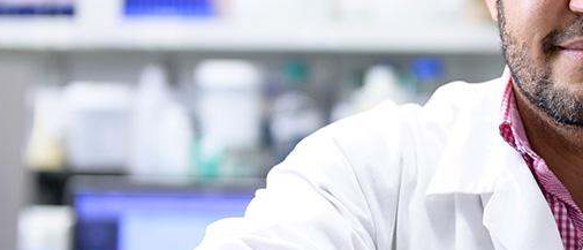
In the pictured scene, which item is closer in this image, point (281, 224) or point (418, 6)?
point (281, 224)

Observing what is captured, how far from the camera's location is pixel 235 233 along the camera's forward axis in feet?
4.78

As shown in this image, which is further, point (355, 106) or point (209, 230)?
point (355, 106)

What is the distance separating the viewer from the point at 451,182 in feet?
5.56

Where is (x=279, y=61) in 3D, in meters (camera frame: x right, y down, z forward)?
(-0.03, -0.18, 3.67)

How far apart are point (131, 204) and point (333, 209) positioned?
1599 millimetres

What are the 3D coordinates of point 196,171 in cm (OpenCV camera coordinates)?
(-24, 12, 342)

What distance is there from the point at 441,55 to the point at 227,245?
87.2 inches

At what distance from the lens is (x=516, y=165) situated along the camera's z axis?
1689 millimetres

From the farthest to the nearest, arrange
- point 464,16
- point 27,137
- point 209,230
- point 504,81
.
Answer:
point 464,16 → point 504,81 → point 209,230 → point 27,137

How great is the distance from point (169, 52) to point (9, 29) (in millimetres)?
452

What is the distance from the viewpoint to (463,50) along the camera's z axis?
329 cm

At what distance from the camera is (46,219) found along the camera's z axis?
3.13 m

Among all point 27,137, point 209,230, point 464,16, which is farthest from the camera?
point 464,16

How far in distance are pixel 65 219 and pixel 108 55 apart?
0.74 metres

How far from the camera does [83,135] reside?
11.5 feet

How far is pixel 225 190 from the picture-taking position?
3.15 m

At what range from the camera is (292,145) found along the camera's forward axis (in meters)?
3.40

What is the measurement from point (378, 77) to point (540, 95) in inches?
67.3

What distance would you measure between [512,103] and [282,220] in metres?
0.42

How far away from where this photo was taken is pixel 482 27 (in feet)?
10.7

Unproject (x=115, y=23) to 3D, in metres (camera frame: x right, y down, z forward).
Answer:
(-0.45, -0.26, 3.42)

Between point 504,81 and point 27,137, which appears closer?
point 27,137
